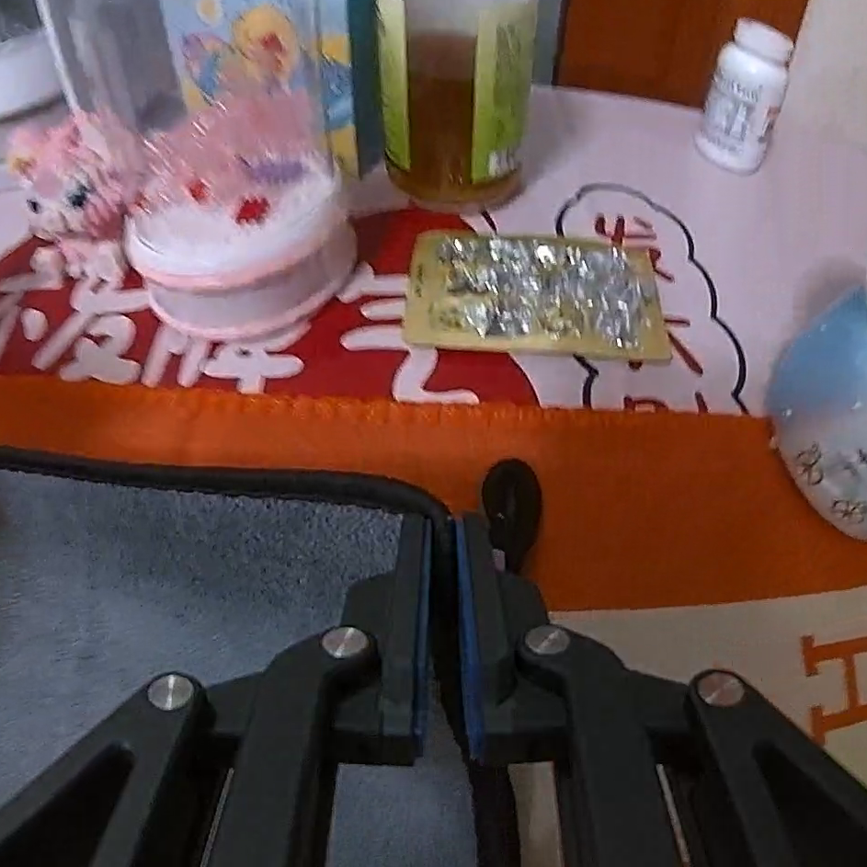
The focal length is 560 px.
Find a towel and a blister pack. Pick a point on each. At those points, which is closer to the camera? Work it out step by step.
Towel: pixel (118, 607), depth ~ 15.3 cm
Blister pack: pixel (531, 299), depth ~ 24.6 cm
Comparison: 15.3 < 24.6
Closer: towel
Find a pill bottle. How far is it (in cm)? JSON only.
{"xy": [743, 96], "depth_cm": 28.7}
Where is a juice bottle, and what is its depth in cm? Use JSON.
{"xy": [458, 28], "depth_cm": 20.2}
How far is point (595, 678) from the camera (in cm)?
6.6
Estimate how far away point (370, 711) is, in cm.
6.6
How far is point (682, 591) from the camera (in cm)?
17.3
